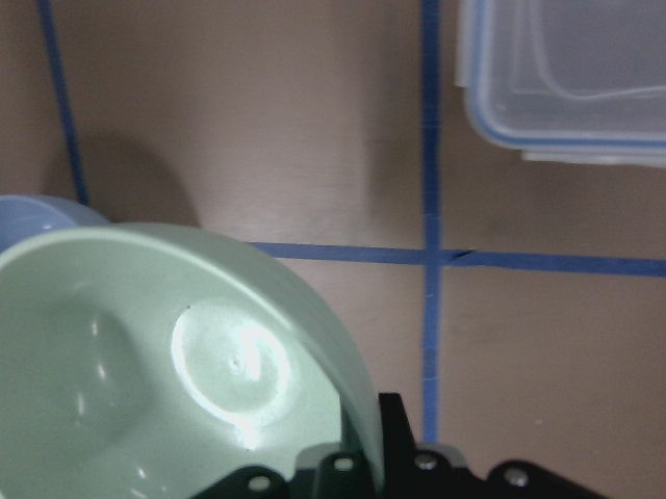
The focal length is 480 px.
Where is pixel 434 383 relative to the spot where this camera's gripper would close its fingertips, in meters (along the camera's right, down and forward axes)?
(0.051, 0.030, 0.155)

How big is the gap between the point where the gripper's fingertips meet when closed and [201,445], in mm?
75

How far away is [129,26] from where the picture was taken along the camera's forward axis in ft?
0.96

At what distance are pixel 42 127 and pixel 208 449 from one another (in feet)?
0.87

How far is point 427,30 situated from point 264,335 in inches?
7.03

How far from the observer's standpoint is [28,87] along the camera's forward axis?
324 millimetres

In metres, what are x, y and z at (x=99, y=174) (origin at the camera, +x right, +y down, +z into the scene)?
(-0.165, -0.050, 0.331)

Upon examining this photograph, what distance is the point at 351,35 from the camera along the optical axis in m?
0.26

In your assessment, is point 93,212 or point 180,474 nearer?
point 180,474

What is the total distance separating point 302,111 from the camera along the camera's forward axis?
28.2 cm

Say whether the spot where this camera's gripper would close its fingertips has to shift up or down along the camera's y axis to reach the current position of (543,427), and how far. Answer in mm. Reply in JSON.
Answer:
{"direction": "down", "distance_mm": 55}

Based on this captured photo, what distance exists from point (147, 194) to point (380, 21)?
0.19 metres

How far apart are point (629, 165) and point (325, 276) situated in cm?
18.2

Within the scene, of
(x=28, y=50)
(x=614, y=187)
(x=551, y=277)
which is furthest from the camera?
(x=28, y=50)

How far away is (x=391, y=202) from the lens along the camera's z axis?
28.5cm

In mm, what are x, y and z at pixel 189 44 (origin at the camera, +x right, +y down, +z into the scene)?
(-89, -121, 287)

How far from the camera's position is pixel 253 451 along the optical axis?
0.19 meters

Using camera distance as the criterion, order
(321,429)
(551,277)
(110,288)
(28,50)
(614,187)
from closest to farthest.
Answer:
(110,288) < (321,429) < (614,187) < (551,277) < (28,50)

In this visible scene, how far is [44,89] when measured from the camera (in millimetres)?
321

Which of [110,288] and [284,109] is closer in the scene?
[110,288]

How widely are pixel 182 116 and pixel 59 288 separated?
183 mm

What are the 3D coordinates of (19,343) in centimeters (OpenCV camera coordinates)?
(-9.8, 3.0, 14.6)

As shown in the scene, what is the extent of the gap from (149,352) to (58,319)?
36mm

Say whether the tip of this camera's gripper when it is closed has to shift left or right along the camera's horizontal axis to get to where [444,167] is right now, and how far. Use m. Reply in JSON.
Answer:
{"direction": "right", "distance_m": 0.049}

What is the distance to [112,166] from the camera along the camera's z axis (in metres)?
0.33

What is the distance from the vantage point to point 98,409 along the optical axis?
0.17m
